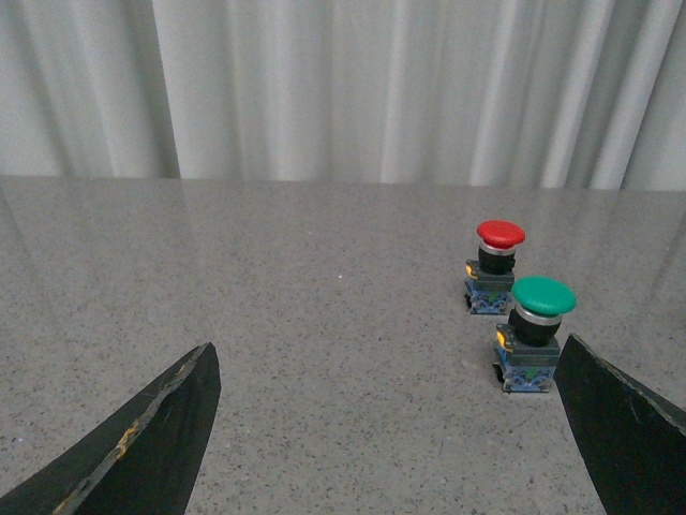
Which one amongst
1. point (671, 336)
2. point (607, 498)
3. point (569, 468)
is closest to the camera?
point (607, 498)

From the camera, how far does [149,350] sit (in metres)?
0.334

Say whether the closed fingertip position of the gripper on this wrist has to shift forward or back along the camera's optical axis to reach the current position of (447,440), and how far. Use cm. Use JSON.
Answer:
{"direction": "forward", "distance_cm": 16.2}

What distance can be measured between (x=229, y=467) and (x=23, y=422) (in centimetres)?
14.4

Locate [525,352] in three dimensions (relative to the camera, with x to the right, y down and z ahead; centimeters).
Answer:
(12.1, 5.8, 28.1)

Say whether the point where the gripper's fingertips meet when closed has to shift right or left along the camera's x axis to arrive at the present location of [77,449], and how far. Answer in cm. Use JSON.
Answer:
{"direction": "left", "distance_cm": 5.0}

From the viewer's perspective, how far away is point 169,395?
0.078 m

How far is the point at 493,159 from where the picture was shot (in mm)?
665

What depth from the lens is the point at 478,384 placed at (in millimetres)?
306

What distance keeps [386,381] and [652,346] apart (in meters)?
0.225

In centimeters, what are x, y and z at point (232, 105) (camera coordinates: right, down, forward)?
(-17.0, -24.3, 65.7)

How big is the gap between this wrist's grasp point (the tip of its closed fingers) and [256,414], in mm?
205

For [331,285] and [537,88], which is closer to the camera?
[331,285]

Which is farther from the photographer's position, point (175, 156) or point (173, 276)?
point (175, 156)

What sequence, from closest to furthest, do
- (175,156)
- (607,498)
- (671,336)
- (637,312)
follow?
(607,498), (671,336), (637,312), (175,156)

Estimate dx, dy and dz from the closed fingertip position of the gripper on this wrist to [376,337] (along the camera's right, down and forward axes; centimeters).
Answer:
(1.9, 3.9, 24.9)

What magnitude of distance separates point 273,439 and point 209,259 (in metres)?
0.252

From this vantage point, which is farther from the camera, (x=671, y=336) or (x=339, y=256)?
(x=339, y=256)

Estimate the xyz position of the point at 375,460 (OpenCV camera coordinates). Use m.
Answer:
(0.019, 0.116, 0.251)

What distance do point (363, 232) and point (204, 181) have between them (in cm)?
31.3

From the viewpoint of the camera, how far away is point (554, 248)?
0.495 meters

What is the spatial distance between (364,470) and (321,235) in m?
0.314

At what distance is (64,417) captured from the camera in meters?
0.276

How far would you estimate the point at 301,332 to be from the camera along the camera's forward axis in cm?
35.5

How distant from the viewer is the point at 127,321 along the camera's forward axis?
36.7 centimetres

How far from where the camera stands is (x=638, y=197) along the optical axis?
0.644 meters

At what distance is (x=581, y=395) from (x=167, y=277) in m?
0.410
